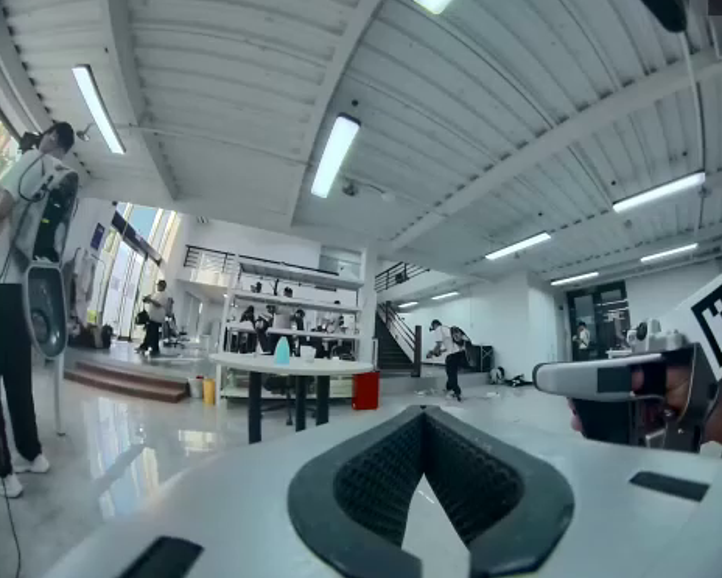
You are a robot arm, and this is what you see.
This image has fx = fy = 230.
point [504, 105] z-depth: 4.8 feet
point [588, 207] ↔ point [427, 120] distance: 8.9 feet
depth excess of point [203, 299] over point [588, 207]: 21.2 feet
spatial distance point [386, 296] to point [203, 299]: 23.4 feet
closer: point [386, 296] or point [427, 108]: point [427, 108]
